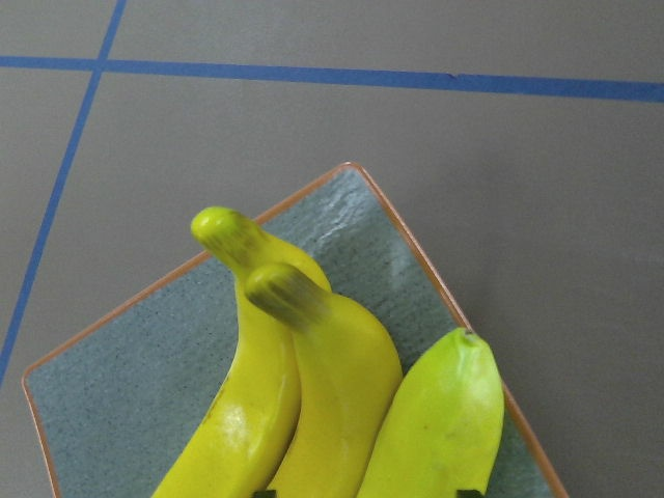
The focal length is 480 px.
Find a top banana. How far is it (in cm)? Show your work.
Pixel: (439, 436)
Edges: (391, 406), (498, 443)
Apparent size = √((498 - 391)² + (443 - 406)²) = 113 px
Physical size ≈ 3.7 cm
Distance = focal length · physical size / apparent size = 480 · 3.7 / 113 = 15.7 cm
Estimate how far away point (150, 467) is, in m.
0.223
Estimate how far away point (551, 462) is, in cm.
21.6
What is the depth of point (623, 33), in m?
0.242
